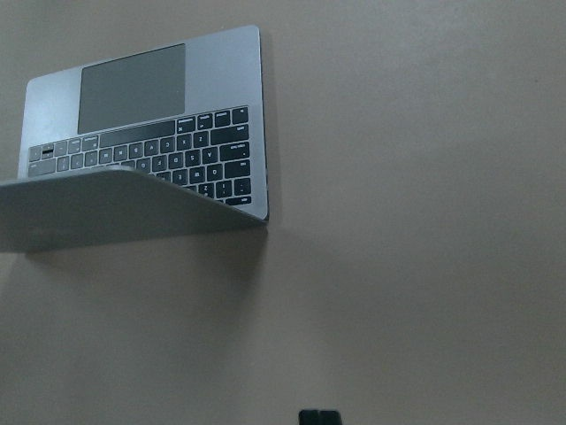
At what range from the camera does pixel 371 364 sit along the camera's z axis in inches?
13.24

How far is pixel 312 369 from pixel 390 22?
329 mm

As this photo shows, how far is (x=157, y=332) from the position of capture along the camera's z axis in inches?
15.55

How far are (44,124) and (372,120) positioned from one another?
378 millimetres

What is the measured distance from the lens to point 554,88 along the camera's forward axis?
340mm

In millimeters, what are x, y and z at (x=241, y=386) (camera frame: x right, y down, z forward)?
(-37, 155, 362)

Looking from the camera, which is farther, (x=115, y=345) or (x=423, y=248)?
(x=115, y=345)

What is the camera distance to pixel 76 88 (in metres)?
0.477

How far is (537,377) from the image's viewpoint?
303 mm

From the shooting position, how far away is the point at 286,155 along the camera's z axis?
39.5cm

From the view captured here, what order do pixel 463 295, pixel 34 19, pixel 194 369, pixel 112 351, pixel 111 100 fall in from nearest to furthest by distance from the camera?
pixel 463 295, pixel 194 369, pixel 112 351, pixel 111 100, pixel 34 19

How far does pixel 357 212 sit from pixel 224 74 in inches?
7.88

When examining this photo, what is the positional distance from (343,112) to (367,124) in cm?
2.6

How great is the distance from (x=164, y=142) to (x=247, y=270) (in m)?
0.160

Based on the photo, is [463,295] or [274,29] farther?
[274,29]

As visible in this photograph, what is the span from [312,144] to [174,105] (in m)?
0.156

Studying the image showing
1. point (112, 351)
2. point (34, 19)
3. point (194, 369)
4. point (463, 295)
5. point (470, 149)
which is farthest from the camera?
point (34, 19)

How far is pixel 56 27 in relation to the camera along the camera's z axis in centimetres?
52.1

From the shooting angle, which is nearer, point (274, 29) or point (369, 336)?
point (369, 336)

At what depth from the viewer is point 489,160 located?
343mm

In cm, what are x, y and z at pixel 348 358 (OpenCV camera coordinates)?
(5.3, 12.3, 34.2)

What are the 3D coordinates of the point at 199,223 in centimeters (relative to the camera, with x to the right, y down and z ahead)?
(-7.1, 1.0, 34.4)

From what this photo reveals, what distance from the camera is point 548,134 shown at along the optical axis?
13.16 inches
